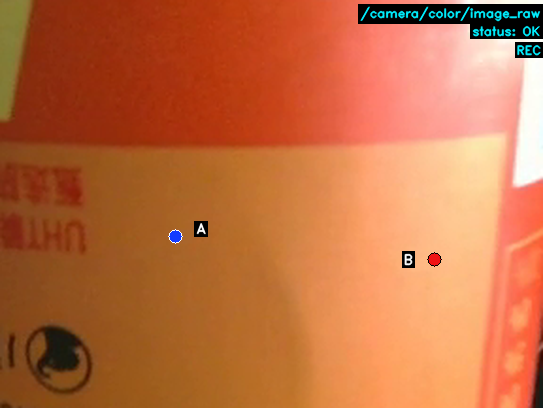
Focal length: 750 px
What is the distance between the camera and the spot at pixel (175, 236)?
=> Roughly 4 centimetres.
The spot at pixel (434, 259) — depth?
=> I'd say 5 centimetres.
